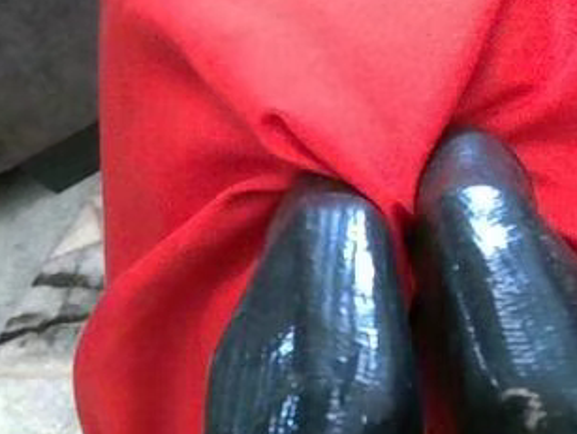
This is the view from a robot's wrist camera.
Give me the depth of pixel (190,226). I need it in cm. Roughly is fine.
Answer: approximately 10 centimetres
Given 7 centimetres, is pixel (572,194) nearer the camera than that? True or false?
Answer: false
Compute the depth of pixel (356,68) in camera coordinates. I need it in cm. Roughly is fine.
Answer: approximately 9 centimetres
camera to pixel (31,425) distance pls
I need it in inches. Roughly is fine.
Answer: approximately 30 inches
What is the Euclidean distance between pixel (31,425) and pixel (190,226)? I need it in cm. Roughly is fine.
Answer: approximately 73 centimetres
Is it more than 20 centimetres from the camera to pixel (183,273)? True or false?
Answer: false
